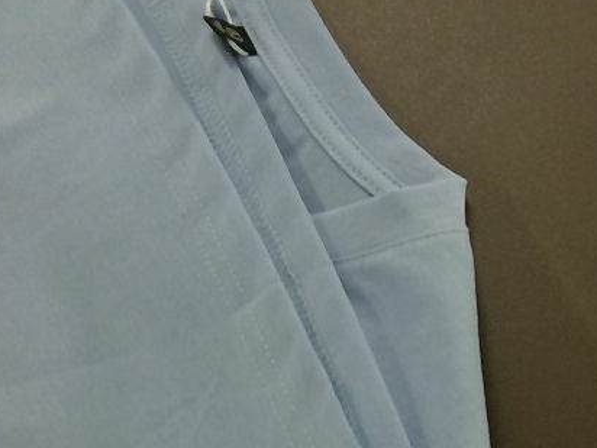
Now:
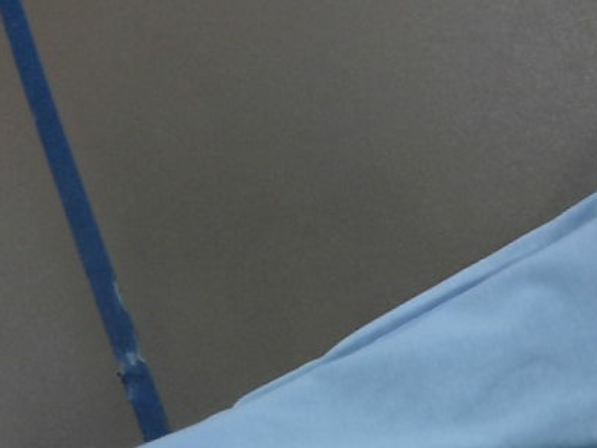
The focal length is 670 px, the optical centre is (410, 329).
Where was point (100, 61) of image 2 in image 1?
out of view
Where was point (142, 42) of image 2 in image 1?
out of view
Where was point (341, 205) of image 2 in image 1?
out of view
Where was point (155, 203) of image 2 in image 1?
out of view
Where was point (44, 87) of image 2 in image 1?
out of view
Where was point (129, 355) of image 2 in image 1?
out of view
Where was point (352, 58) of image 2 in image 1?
out of view
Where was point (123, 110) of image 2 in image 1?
out of view
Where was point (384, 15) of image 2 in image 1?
out of view
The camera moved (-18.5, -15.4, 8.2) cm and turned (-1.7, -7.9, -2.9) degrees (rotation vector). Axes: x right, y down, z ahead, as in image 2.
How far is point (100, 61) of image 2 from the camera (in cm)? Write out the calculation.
Match in image 1: out of view, so can't triangulate
Depth by eye ≈ 24.3 cm
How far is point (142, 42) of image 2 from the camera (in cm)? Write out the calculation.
Match in image 1: out of view, so can't triangulate
Depth by eye ≈ 23.9 cm
